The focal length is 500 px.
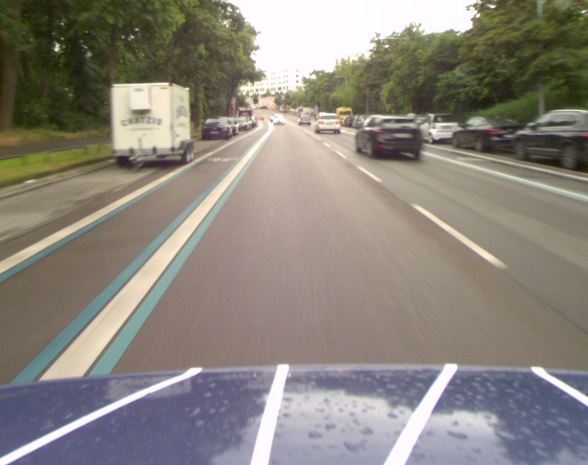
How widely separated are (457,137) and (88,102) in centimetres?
2264

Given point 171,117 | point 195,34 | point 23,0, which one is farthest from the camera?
point 195,34

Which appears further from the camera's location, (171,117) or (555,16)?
(555,16)

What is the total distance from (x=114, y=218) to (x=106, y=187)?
3.98 metres

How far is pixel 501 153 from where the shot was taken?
19.4 m

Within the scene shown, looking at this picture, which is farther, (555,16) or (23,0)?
(23,0)

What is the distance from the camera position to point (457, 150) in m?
21.0

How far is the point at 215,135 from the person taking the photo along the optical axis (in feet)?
101

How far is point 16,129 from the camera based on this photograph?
923 inches

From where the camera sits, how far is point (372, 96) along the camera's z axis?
64.7 meters

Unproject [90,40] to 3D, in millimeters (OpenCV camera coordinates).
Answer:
(-11263, -10423, 25425)

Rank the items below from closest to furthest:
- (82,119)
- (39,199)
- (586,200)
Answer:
(586,200) < (39,199) < (82,119)

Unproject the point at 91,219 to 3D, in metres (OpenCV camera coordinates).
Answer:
(-3.44, -0.26, 8.49)

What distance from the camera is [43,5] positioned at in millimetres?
25803

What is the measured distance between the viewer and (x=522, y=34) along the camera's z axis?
66.8 ft

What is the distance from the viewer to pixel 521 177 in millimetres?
12512

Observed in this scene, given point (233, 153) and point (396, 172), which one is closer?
point (396, 172)

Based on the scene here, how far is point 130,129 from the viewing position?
14.1 meters

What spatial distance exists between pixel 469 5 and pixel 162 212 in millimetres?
34560

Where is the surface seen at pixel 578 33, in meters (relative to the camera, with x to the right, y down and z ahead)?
(12.24, -8.50, 20.22)

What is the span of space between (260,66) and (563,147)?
2086 inches

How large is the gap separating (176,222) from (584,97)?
19191mm

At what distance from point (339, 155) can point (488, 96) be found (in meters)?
18.5
